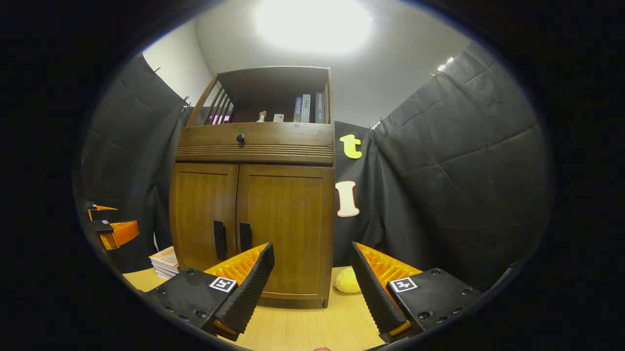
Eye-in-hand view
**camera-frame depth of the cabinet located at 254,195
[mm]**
401 millimetres

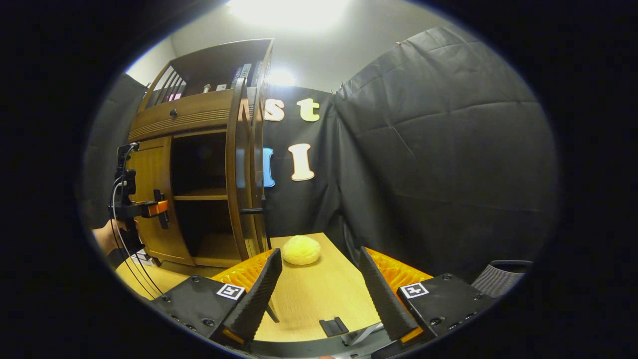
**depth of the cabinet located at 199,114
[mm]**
335 millimetres

